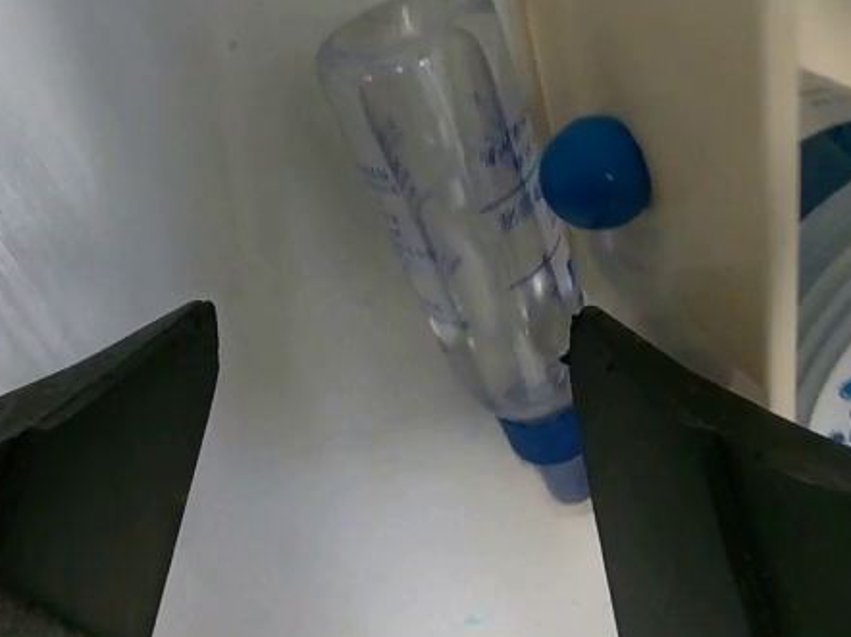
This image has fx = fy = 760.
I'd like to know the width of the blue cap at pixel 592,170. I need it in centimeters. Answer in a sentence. From the image, the width of the blue cap at pixel 592,170 is estimated at 1.7 cm.
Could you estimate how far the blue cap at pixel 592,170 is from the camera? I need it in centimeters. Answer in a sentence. The depth at the blue cap at pixel 592,170 is 11.9 cm.
